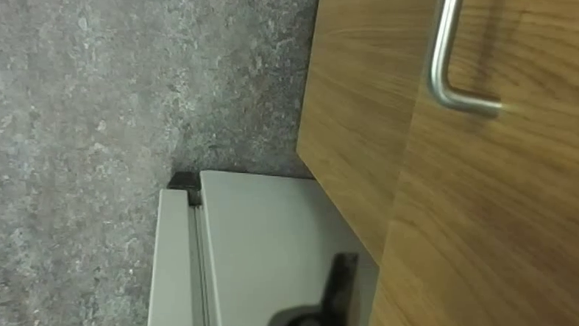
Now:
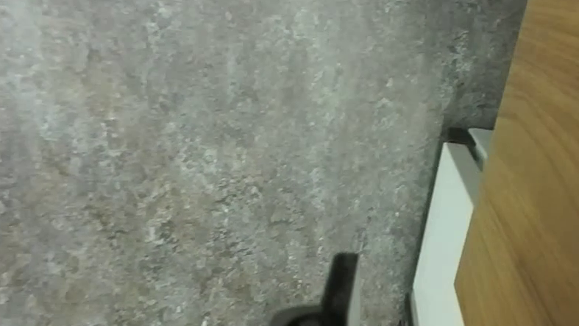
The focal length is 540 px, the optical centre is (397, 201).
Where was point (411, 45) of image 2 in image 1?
[122, 84]
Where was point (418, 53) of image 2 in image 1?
[132, 92]
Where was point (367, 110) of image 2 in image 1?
[77, 158]
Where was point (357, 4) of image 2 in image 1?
[46, 38]
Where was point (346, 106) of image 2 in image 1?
[48, 154]
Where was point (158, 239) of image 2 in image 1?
out of view
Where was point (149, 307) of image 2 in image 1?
out of view
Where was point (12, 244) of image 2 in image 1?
out of view
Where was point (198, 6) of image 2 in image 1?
out of view
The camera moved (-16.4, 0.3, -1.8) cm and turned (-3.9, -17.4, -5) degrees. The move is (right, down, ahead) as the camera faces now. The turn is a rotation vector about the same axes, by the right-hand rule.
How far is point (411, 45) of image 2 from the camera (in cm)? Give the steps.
Match in image 1: (122, 84)
Lens distortion: small
With the camera's turn undone = (122, 84) rotated by (3.9, 17.4, 5) degrees = (314, 43)
Parallax in x = 314 - 411 = -97 px
Pixels from centre = 314 - 397 = -83 px
Depth = (focal length * move right - pixels from centre * move ahead) / parallax = (540 * (-16.4) - (-83) * (-1.8)) / (-97) = (-8856 - 149.4) / (-97) = -9005.4 / (-97) = 92.8 cm
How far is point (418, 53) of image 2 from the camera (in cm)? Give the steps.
Match in image 1: (132, 92)
Lens distortion: small
With the camera's turn undone = (132, 92) rotated by (3.9, 17.4, 5) degrees = (322, 50)
Parallax in x = 322 - 418 = -96 px
Pixels from centre = 322 - 397 = -75 px
Depth = (focal length * move right - pixels from centre * move ahead) / parallax = (540 * (-16.4) - (-75) * (-1.8)) / (-96) = (-8856 - 135) / (-96) = -8991 / (-96) = 93.7 cm
